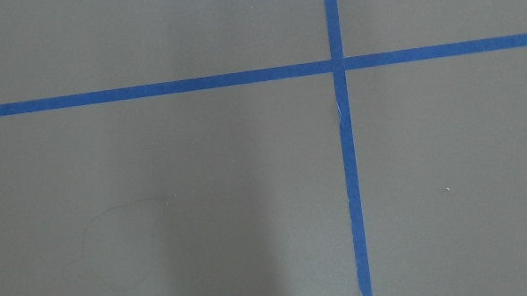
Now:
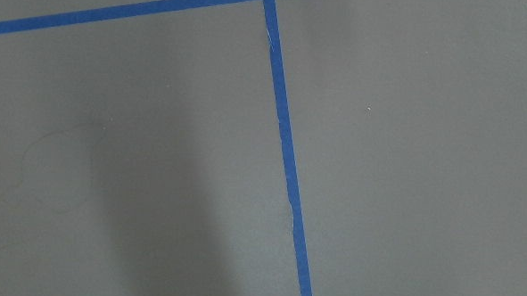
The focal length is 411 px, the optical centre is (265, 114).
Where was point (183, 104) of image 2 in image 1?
[248, 180]
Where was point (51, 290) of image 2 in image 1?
out of view
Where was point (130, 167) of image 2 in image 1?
[192, 244]
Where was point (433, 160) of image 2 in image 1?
[523, 247]
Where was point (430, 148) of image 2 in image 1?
[518, 234]
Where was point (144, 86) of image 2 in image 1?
[209, 160]
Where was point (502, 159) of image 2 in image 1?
out of view
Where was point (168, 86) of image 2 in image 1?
[234, 160]
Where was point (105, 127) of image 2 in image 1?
[168, 202]
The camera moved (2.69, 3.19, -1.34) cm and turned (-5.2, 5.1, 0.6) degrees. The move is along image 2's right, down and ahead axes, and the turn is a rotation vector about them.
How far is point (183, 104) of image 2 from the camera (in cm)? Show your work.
Same point in image 1: (248, 180)
Lens distortion: small
With the camera's turn undone = (248, 180) rotated by (5.2, -5.1, -0.6) degrees = (212, 143)
Shift in y = 143 - 104 = 39 px
Pixels from centre = 143 - 114 = 29 px
Depth = (focal length · move down - pixels from centre · move ahead) / shift = (411 · 3.19 - 29 · (-1.34)) / 39 = (1311.09 - (-38.86)) / 39 = 1349.95 / 39 = 34.6 cm
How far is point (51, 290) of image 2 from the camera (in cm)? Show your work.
Same point in image 1: out of view, so can't triangulate
Depth ≈ 36.5 cm
